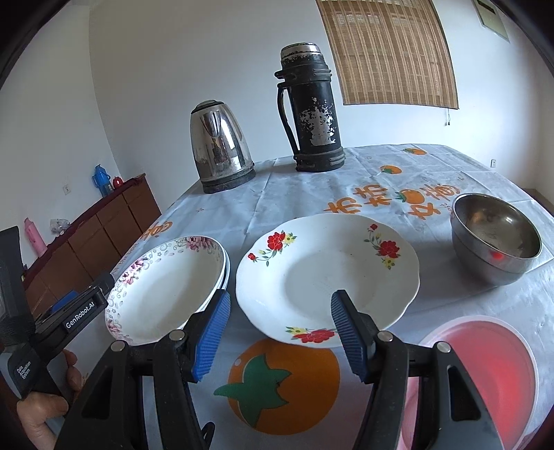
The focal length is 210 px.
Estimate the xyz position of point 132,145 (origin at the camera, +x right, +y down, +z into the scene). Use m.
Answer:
(-1.657, -1.048, 1.801)

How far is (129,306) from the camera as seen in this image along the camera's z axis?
0.711 feet

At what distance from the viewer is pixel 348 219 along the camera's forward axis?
0.25m

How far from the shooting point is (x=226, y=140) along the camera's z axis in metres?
0.49

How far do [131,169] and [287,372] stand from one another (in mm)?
2716

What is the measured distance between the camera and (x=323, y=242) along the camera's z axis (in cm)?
25.6

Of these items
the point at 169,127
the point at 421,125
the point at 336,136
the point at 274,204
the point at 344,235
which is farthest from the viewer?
the point at 169,127

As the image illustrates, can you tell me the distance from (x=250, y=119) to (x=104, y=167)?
72.26 inches

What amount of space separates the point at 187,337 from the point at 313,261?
0.19 m

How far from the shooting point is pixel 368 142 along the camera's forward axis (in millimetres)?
1578

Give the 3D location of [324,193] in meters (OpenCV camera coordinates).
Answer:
(0.085, -0.084, 0.387)

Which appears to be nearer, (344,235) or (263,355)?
(263,355)

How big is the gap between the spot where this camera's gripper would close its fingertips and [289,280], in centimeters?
9.7

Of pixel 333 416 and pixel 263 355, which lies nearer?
pixel 333 416

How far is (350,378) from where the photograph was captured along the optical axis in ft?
0.42

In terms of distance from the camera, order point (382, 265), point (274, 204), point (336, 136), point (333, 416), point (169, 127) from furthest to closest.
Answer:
point (169, 127) → point (336, 136) → point (274, 204) → point (382, 265) → point (333, 416)

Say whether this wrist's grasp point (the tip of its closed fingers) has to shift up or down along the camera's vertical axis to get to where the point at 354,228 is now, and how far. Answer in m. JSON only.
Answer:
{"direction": "up", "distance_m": 0.049}

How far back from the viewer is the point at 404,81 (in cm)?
119.7

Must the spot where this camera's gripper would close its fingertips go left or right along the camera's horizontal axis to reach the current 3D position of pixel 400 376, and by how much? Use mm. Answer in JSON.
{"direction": "right", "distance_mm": 37}

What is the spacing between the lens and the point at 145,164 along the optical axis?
193.5 centimetres

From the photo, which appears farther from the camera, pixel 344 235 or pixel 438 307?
pixel 344 235

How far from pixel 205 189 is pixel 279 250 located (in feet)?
1.31

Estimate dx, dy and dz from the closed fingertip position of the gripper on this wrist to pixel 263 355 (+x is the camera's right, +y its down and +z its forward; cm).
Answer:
(-1.5, 6.3, 3.1)

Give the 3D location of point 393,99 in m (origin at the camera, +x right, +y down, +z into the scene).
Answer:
(0.963, -1.173, 1.327)

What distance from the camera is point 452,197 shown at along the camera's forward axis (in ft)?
0.94

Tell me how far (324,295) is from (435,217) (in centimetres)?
21.9

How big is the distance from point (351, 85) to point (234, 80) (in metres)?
0.97
